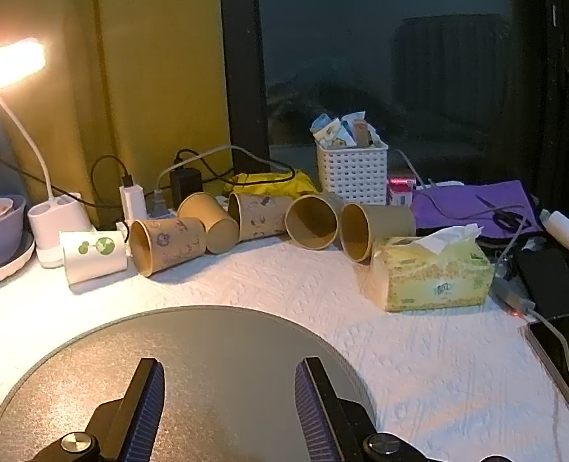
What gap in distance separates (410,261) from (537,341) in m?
0.15

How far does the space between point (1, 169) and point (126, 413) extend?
0.61 metres

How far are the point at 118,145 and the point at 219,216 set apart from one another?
0.20 m

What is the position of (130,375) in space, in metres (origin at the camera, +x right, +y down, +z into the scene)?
(-0.133, 0.126, 0.312)

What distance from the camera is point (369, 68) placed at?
72.7 centimetres

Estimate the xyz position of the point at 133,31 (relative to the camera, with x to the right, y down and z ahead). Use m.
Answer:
(-0.202, -0.286, 0.480)

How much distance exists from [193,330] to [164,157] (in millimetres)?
315

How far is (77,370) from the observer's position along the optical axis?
31.3cm

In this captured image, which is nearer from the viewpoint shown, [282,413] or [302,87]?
[282,413]

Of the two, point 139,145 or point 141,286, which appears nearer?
point 141,286

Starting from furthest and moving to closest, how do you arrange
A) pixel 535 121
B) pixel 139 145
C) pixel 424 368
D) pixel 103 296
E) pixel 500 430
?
pixel 535 121 → pixel 139 145 → pixel 103 296 → pixel 424 368 → pixel 500 430

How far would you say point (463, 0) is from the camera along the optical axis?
0.75m

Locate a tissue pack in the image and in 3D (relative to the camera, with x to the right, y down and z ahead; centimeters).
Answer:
(431,274), at (14.8, 4.1, 37.7)

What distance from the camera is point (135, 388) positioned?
93 mm

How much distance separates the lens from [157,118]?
1.817 feet

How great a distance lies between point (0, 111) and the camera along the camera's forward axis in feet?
1.50

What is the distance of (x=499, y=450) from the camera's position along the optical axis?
0.751 feet

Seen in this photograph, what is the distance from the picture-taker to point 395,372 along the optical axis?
12.41 inches
